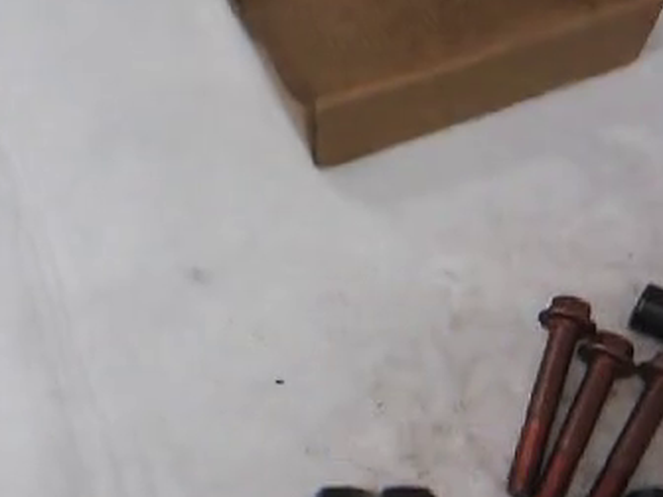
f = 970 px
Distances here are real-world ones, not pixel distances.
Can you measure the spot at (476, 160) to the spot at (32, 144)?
18.1 centimetres
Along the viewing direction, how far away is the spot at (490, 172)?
39.1 centimetres
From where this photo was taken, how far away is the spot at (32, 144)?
40.4 centimetres
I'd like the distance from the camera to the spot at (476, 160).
39.5 centimetres
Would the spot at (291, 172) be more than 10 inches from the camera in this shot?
Yes
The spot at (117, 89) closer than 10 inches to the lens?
No
